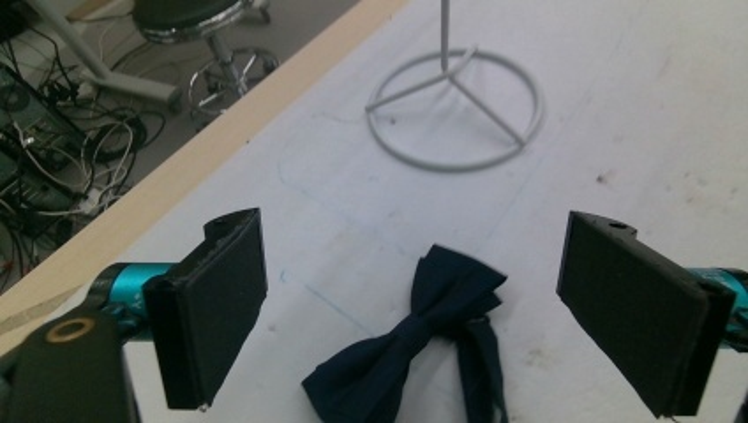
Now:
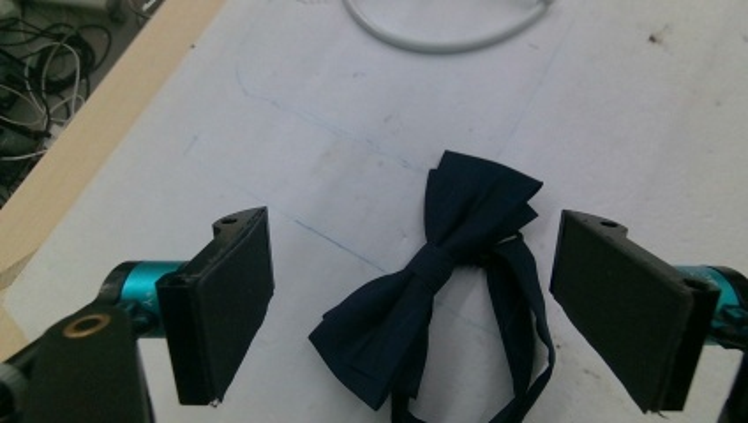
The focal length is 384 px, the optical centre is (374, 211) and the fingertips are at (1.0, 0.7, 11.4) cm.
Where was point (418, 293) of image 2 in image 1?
[398, 353]
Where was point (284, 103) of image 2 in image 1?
[312, 192]
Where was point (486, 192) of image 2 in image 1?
[461, 280]
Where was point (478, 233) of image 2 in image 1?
[454, 309]
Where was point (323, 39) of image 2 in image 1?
[350, 150]
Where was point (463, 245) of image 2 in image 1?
[440, 317]
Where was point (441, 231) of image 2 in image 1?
[423, 305]
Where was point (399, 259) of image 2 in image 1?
[386, 327]
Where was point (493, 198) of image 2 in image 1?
[466, 284]
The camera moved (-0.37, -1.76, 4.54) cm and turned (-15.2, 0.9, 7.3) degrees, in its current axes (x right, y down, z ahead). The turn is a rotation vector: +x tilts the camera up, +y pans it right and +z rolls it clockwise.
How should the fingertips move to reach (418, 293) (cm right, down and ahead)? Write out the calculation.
Same point in image 1: (398, 353)
Lens distortion: small
With the camera's turn undone = (398, 353) rotated by (15.2, -0.9, -7.3) degrees = (401, 242)
Disparity in y = 242 - 293 = -51 px
Pixels from centre = 242 - 211 = 31 px
Depth = (focal length * move down - pixels from centre * move ahead) / disparity = (384 * (-1.76) - 31 * 4.54) / (-51) = (-675.84 - 140.74) / (-51) = -816.58 / (-51) = 16.0 cm
Right of the camera = (x - centre x) * depth / focal length = (418 - 374) * 16.0 / 384 = 1.8 cm
Down from the camera = (y - centre y) * depth / focal length = (293 - 211) * 16.0 / 384 = 3.4 cm
From the fingertips = (right, down, depth) - fingertips = (1.8, 3.4, 16.0) - (1.0, 0.7, 11.4) = (0.8, 2.7, 4.6) cm
Between the fingers? no
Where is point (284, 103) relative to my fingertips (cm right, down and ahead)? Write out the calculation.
Same point in image 1: (312, 192)
Lens distortion: small
With the camera's turn undone = (312, 192) rotated by (15.2, -0.9, -7.3) degrees = (294, 95)
Disparity in x = 294 - 284 = 10 px
Pixels from centre = 294 - 374 = -80 px
Depth = (focal length * move right - pixels from centre * move ahead) / disparity = (384 * (-0.37) - (-80) * 4.54) / 10 = (-142.08 - (-363.2)) / 10 = 221.12 / 10 = 22.1 cm
Right of the camera = (x - centre x) * depth / focal length = (284 - 374) * 22.1 / 384 = -5.2 cm
Down from the camera = (y - centre y) * depth / focal length = (103 - 211) * 22.1 / 384 = -6.2 cm
From the fingertips = (right, down, depth) - fingertips = (-5.2, -6.2, 22.1) - (1.0, 0.7, 11.4) = (-6.2, -6.9, 10.7) cm
Between the fingers? no
